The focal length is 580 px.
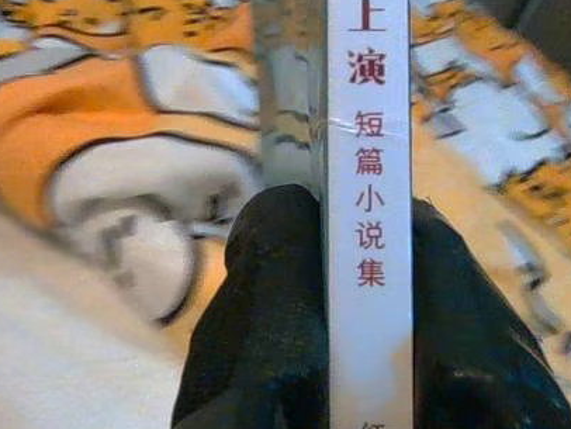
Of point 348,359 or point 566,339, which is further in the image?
point 566,339

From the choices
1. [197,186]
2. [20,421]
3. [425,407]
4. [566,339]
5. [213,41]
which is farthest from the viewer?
[213,41]

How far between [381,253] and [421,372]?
0.042ft

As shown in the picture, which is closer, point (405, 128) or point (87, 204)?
point (405, 128)

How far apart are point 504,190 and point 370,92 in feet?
1.559

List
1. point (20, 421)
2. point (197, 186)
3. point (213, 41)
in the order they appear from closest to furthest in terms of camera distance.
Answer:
point (20, 421), point (197, 186), point (213, 41)

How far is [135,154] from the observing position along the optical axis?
1.018 feet

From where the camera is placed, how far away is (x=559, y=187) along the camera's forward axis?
534mm

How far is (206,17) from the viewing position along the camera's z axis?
1.992ft

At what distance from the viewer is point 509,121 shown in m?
0.610

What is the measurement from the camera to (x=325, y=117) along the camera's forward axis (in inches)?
2.62

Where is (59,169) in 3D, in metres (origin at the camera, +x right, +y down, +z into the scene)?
(-0.121, -0.024, 0.308)

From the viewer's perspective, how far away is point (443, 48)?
0.729 metres

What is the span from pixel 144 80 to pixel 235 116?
6.3 centimetres

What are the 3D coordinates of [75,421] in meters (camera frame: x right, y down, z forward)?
(-0.098, 0.096, 0.274)

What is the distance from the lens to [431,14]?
0.816 meters

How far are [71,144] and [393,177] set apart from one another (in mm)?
281

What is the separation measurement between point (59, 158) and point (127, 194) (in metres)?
0.042

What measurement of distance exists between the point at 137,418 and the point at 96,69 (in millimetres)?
208

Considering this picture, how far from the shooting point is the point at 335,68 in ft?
0.215

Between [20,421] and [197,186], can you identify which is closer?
[20,421]

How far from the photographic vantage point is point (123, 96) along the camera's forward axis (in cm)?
34.1

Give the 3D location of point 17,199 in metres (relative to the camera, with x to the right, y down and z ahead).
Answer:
(-0.149, -0.009, 0.319)
